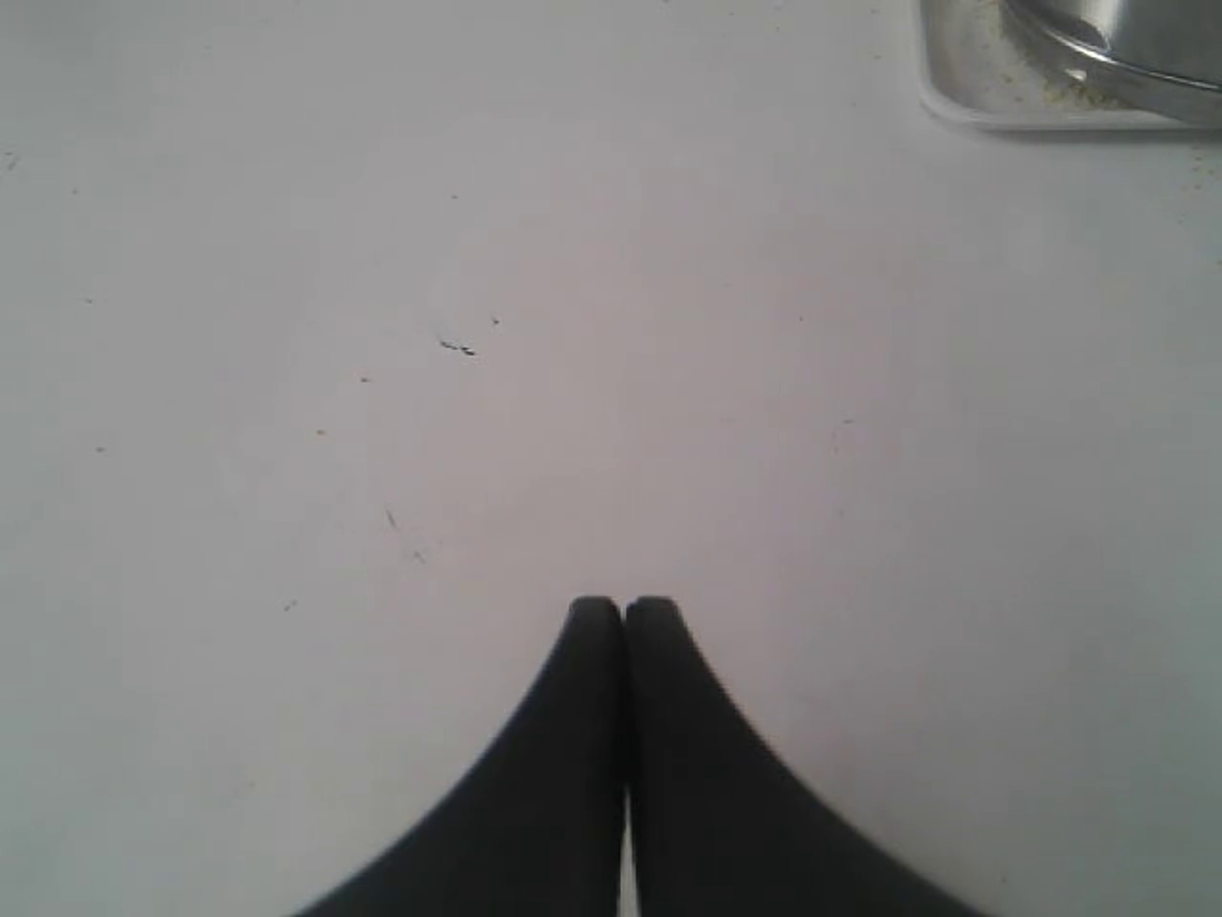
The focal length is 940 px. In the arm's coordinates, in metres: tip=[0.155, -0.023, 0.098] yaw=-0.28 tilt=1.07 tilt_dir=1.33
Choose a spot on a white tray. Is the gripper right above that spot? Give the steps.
White tray: at (978, 81)
Where the gripper would land: (645, 899)
Gap right in the image ≈ 0.143 m
Gap up in the image ≈ 0.303 m
Image right, in the arm's axes = (cos(yaw), sin(yaw)) = (cos(-0.28), sin(-0.28)) = (0.961, -0.276)
Image up, in the arm's axes = (-sin(yaw), cos(yaw)) = (0.276, 0.961)
Move = gap right × image right + gap up × image up = 0.143 × (0.961, -0.276) + 0.303 × (0.276, 0.961) = (0.221, 0.252) m
New position = tip + move = (0.155, -0.023) + (0.221, 0.252) = (0.376, 0.229) m
Length of the move = √(0.221² + 0.252²) = 0.335 m
Lined up (within 0.02 m)? 0.335 ≥ 0.02, so no
